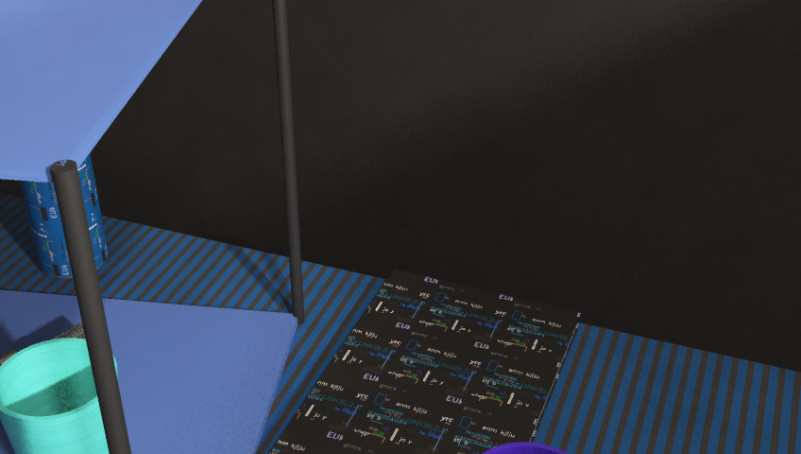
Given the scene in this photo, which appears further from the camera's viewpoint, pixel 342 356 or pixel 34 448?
pixel 342 356

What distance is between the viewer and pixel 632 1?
970 mm

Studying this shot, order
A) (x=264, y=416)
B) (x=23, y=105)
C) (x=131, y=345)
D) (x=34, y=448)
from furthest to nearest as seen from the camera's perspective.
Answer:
(x=131, y=345), (x=264, y=416), (x=34, y=448), (x=23, y=105)

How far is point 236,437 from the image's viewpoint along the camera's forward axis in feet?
2.230

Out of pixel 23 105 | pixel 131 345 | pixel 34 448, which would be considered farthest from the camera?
pixel 131 345

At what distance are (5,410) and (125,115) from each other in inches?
29.40

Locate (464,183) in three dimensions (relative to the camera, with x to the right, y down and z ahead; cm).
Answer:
(6.8, -4.6, 113.8)

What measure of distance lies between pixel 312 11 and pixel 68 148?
75.2cm

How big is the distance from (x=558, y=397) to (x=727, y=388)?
117 millimetres

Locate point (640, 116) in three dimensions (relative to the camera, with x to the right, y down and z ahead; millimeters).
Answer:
(231, -106, 1026)

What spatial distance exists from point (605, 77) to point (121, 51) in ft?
2.181

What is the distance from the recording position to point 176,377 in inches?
28.60

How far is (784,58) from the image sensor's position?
0.948 meters

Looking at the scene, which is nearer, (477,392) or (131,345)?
(477,392)

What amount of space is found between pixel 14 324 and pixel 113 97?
42.9 cm

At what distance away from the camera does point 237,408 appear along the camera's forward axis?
2.303 ft

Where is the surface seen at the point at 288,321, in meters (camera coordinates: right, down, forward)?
(-0.081, 0.068, 0.778)

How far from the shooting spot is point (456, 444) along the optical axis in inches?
26.36

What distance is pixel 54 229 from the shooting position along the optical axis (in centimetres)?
80.1

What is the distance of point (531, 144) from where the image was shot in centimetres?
108.4

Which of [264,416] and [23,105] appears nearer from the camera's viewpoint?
[23,105]

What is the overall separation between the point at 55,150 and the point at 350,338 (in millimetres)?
412

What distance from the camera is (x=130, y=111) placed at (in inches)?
49.17
